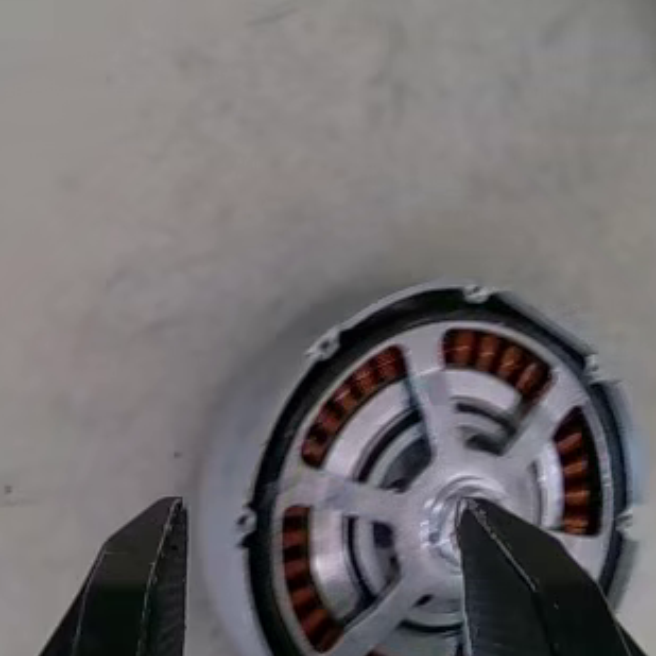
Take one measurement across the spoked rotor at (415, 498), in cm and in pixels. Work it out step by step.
Physical size ≈ 9.7 cm
Endpoints: (242, 655), (584, 348)
Size in the image = √((584 - 242)² + (655 - 348)²) = 460 px
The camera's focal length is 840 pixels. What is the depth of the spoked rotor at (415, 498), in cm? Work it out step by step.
Depth = focal length × physical size / size in the image = 840 × 9.7 / 460 = 17.7 cm
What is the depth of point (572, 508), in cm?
18.0
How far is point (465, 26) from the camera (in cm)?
20.8
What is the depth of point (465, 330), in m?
0.172
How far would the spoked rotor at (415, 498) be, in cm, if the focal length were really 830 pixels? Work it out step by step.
Depth = focal length × physical size / size in the image = 830 × 9.7 / 460 = 17.5 cm
